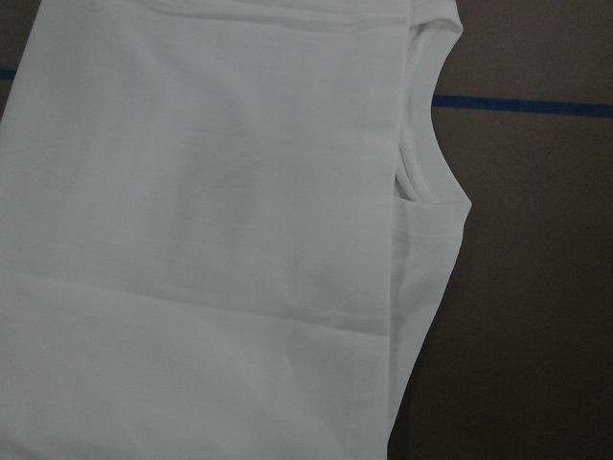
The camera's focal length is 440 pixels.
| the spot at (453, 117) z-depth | 31.9cm |
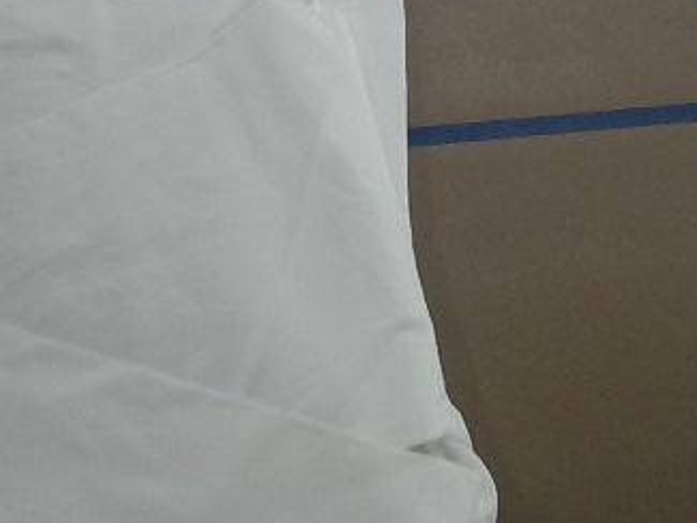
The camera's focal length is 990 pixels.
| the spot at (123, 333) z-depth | 44.1cm |
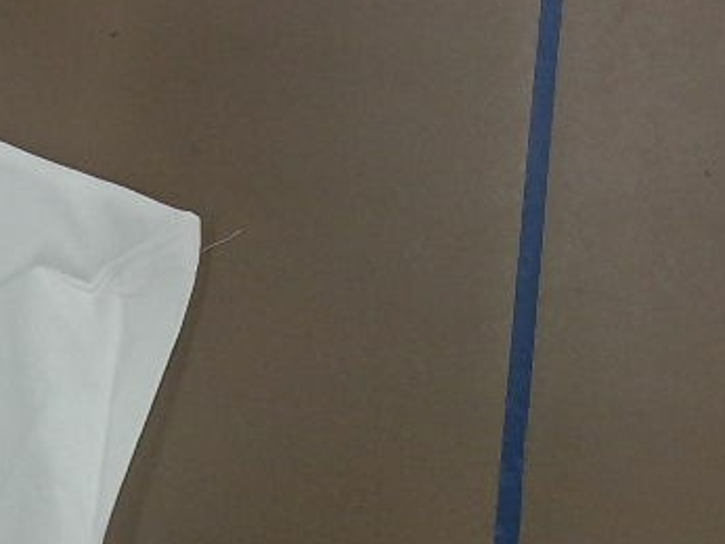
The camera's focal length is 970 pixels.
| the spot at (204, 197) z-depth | 46.3cm |
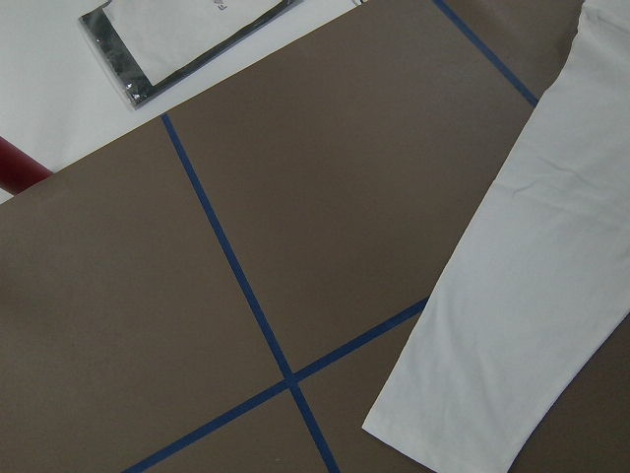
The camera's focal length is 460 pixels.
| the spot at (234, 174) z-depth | 57.5cm |
